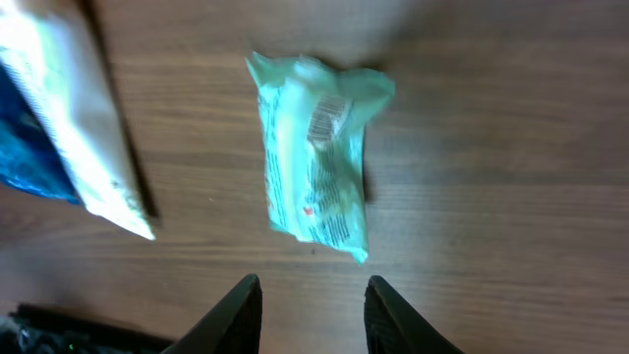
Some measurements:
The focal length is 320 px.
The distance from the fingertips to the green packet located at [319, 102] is 10.2 cm.
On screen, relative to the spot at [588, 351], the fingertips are higher.
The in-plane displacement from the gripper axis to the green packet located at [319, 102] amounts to 0.4 cm right and 3.7 cm up.
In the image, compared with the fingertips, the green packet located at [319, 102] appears higher.
